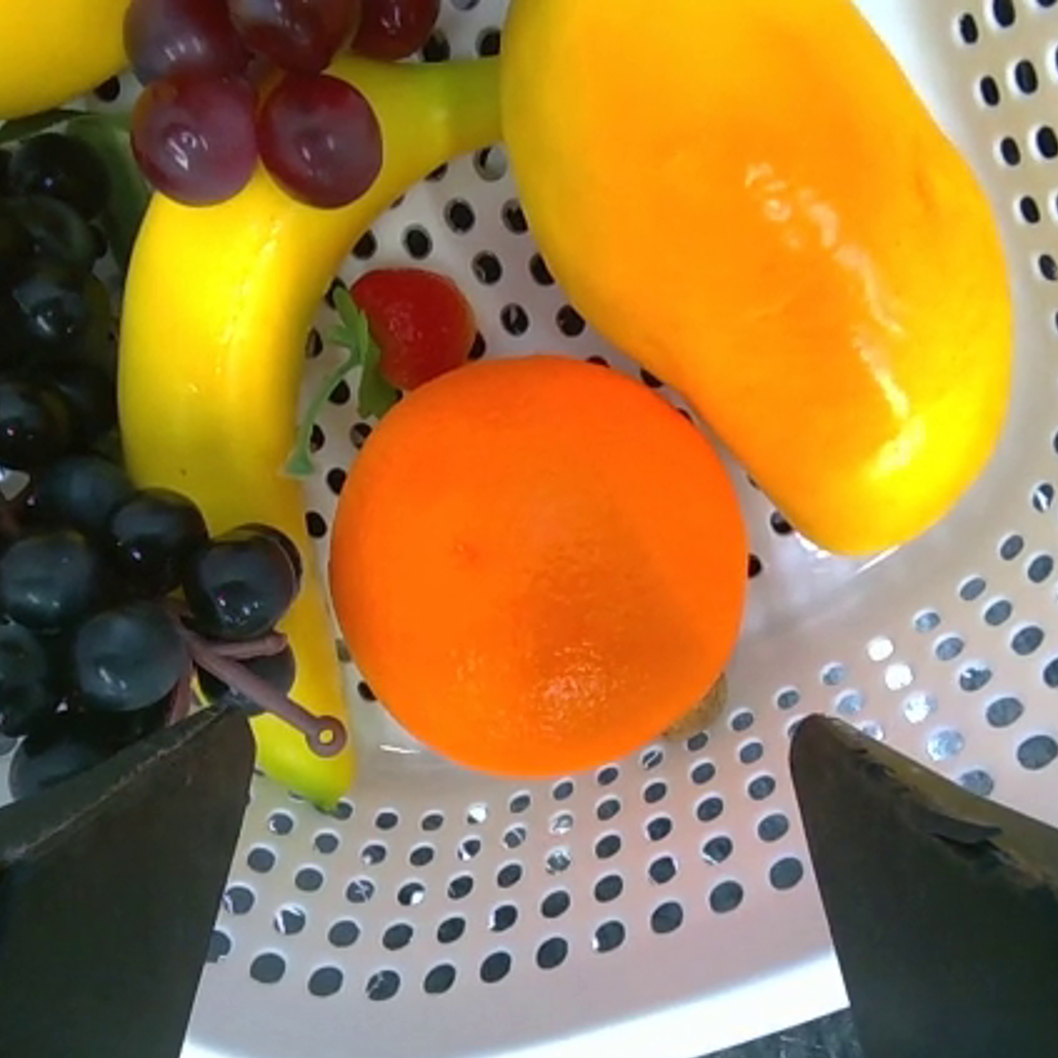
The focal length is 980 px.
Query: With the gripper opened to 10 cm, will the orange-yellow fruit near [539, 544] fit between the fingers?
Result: yes
